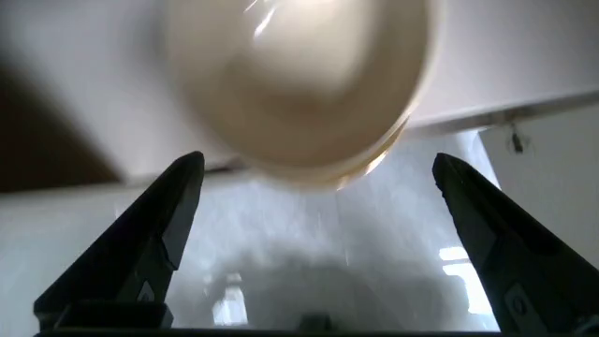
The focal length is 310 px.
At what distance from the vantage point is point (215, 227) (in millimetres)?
747

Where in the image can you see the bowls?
(299, 84)

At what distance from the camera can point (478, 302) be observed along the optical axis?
0.626m

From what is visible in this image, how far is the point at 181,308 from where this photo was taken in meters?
0.758
